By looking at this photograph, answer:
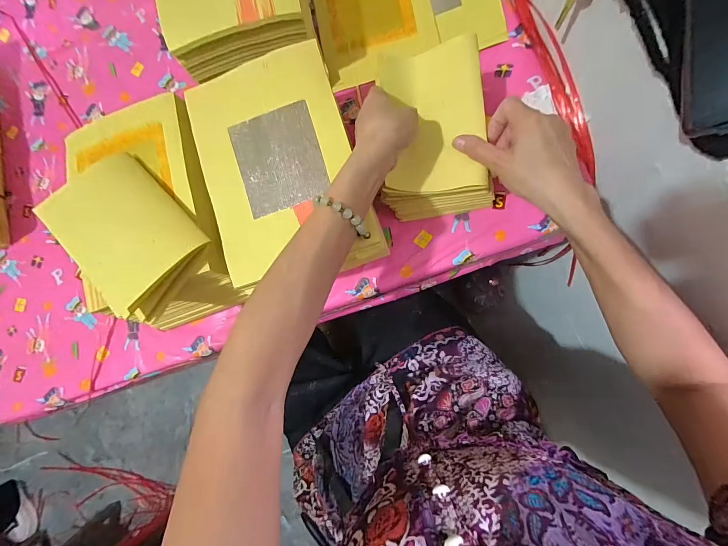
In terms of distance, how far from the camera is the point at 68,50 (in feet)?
1.81

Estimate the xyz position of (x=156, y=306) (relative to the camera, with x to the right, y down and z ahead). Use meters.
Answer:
(-0.219, 0.036, 0.351)

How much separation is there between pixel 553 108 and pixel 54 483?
198.3cm

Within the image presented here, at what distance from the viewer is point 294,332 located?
0.26m

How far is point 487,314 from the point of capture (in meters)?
1.03

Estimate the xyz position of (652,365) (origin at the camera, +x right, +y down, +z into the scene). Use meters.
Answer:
(0.272, 0.088, 0.316)

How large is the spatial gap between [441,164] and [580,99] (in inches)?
7.79

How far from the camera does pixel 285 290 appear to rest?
24.9 cm

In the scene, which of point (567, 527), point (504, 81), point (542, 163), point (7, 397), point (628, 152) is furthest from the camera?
point (7, 397)

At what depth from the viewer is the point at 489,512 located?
22.5cm

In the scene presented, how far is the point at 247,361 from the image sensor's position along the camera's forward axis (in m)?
0.23

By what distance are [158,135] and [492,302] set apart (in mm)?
910

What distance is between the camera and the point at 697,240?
1.051ft

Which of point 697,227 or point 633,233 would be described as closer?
point 697,227

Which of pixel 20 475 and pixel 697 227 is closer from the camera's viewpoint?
pixel 697 227

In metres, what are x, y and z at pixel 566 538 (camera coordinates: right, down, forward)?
(0.117, 0.153, 0.193)

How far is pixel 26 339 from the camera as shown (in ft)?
1.66

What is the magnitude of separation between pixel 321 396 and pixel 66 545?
1.41 meters

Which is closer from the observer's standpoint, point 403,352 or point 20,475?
point 403,352

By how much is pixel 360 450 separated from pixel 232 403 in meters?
0.29

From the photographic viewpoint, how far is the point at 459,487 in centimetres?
25.4

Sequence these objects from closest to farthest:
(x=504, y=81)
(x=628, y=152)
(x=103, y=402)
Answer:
(x=628, y=152)
(x=504, y=81)
(x=103, y=402)

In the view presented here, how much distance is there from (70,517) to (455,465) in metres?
1.70
